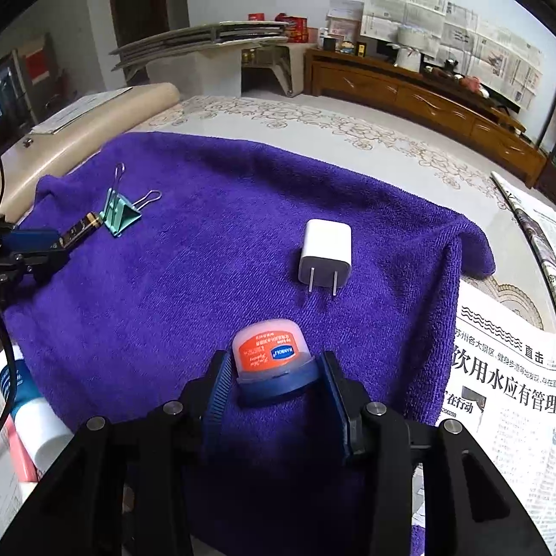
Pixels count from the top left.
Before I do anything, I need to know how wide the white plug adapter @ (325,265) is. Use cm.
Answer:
~2.5 cm.
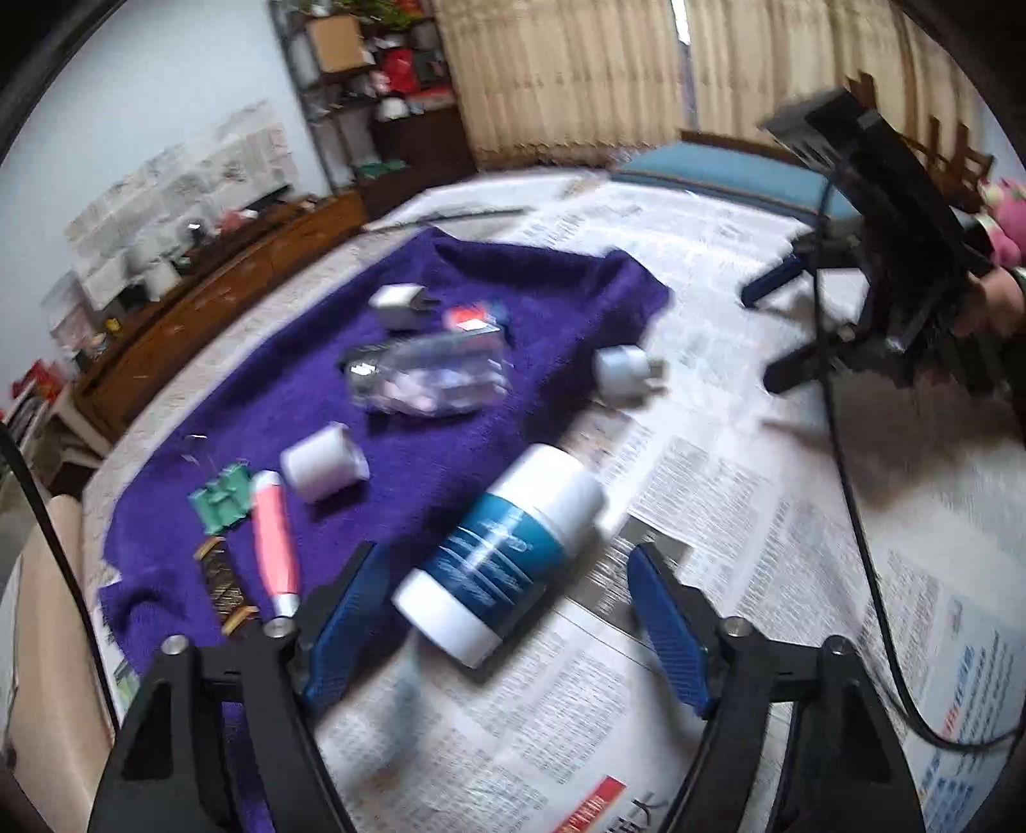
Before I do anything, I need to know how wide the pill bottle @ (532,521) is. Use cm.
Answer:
~3.5 cm.
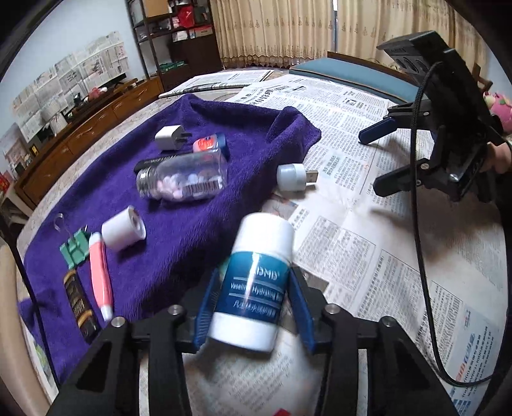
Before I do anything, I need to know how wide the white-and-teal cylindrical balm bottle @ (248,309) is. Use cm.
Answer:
~3.3 cm.
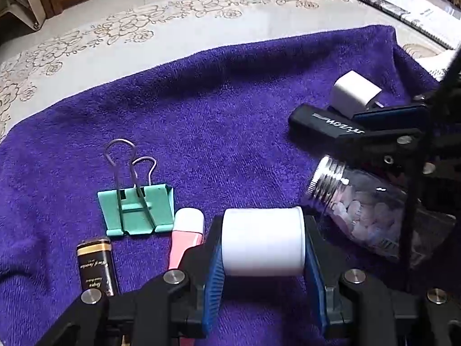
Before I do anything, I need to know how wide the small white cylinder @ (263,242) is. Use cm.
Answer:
~3.1 cm.
